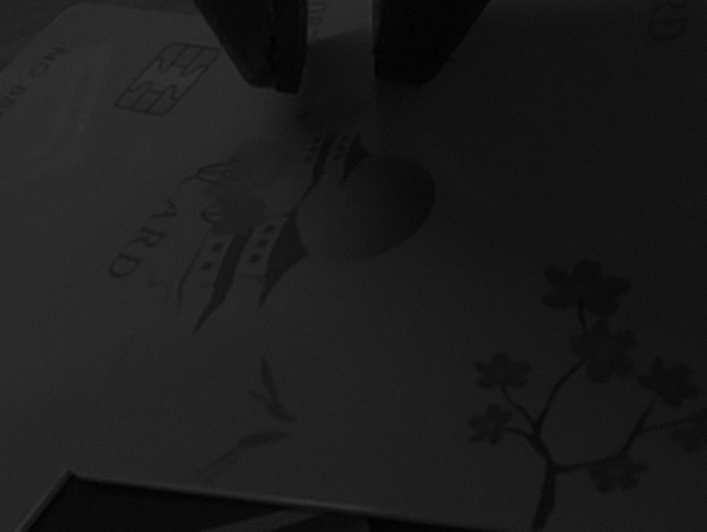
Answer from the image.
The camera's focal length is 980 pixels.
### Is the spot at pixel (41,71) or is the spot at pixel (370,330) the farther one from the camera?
The spot at pixel (41,71) sits farther back.

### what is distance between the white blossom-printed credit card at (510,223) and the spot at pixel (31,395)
They're about 4.3 centimetres apart.

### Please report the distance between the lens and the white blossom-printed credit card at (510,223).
It's about 7.9 centimetres away.

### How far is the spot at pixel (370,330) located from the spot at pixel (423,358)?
0.5 centimetres

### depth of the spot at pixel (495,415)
Maybe 6.7 centimetres.

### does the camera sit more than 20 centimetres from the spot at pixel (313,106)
No.

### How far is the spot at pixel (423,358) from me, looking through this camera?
Estimated at 7.3 centimetres.

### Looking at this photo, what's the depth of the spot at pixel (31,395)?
Close to 8.4 centimetres.

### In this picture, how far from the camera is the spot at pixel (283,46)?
Estimated at 8.7 centimetres.

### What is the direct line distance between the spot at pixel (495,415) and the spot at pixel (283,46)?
My estimate is 3.9 centimetres.

